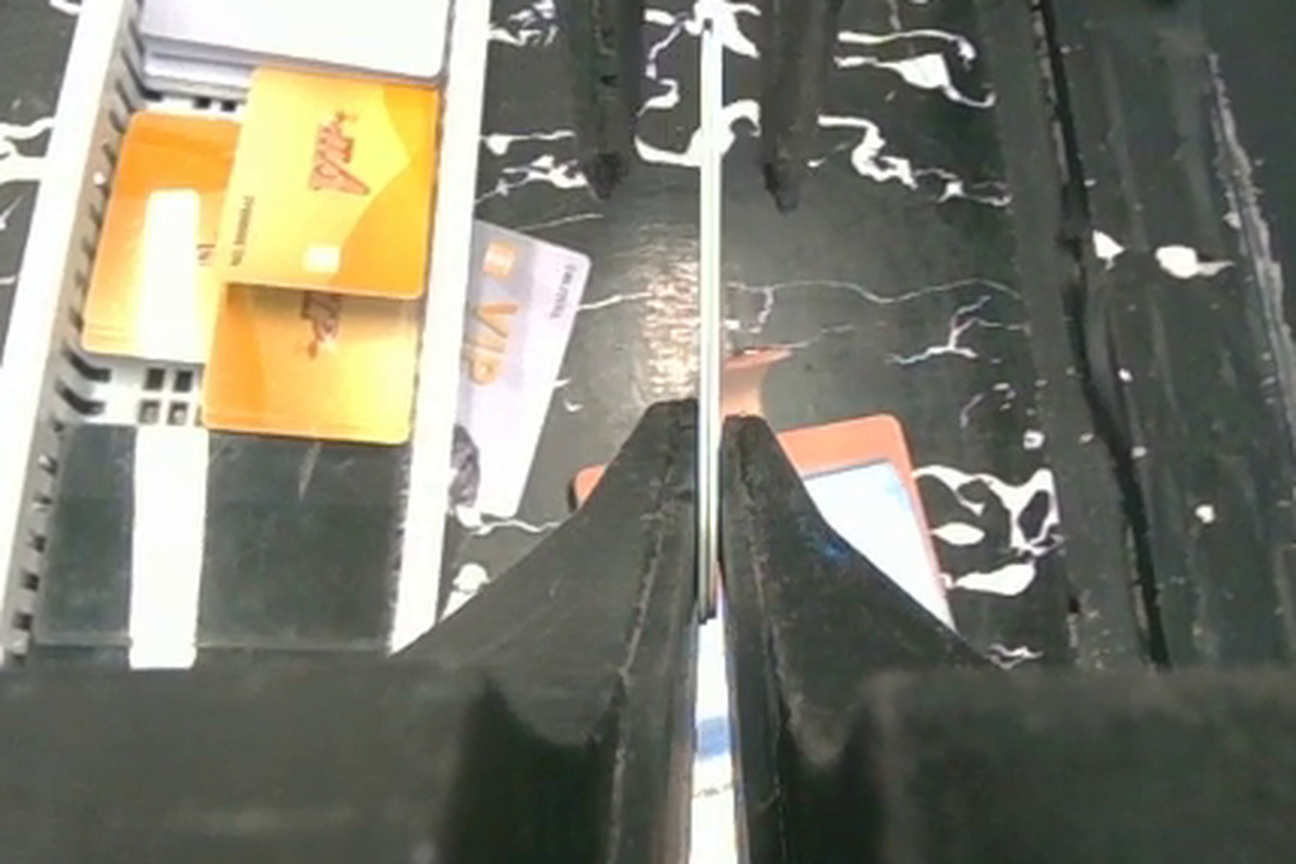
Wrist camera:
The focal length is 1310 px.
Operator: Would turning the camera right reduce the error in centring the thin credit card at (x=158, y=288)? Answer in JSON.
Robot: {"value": "no"}
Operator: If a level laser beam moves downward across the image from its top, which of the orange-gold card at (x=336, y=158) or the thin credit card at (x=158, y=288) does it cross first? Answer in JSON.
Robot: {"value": "the orange-gold card"}
